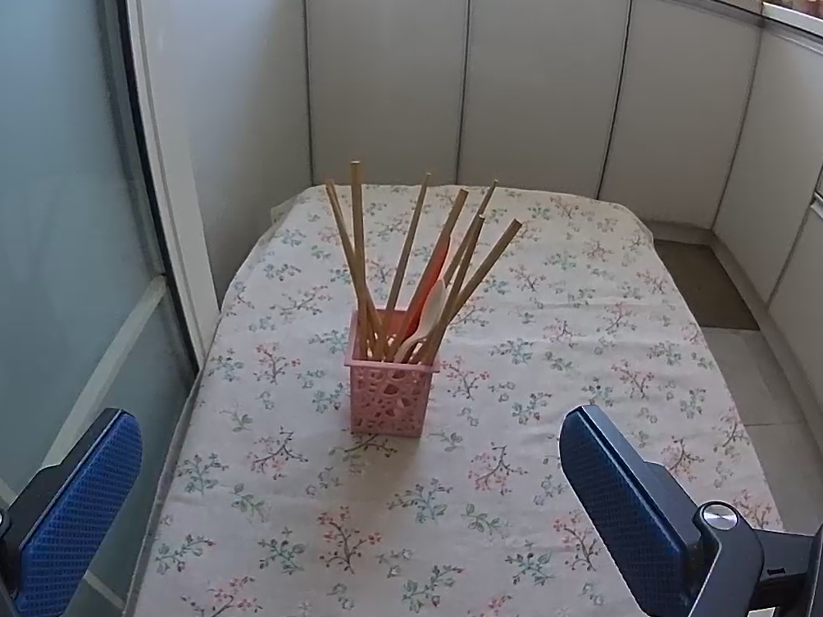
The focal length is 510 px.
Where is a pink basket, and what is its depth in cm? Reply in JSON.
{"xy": [388, 394], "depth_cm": 43.0}
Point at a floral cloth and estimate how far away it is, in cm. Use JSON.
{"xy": [438, 576], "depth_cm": 34.5}
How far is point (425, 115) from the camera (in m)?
1.256
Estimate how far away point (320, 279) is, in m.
0.668
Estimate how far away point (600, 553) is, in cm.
34.6
